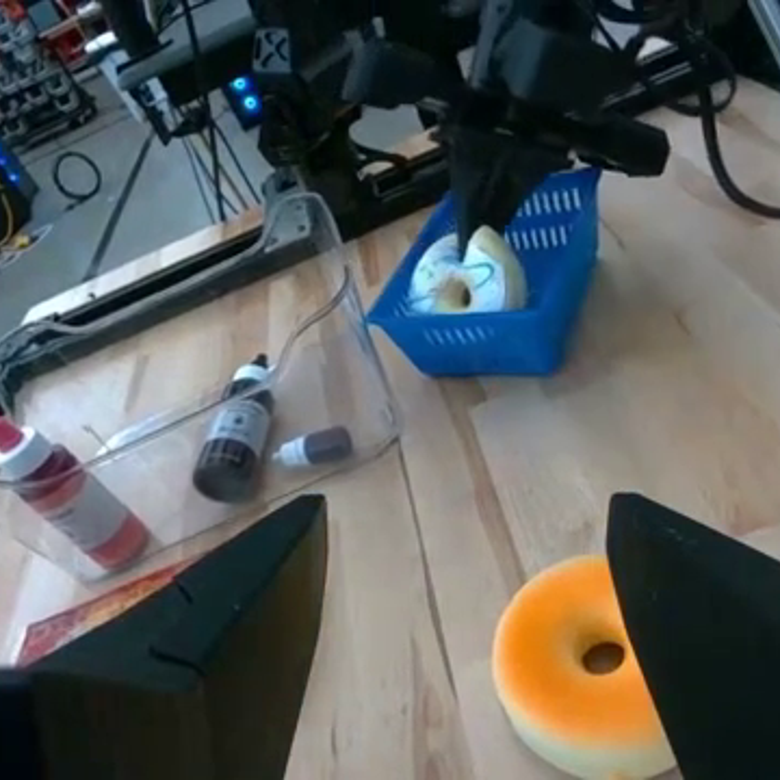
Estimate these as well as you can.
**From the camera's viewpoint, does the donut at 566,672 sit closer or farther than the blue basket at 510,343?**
closer

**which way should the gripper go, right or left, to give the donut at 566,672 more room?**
left

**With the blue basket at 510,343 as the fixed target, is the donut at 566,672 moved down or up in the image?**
up

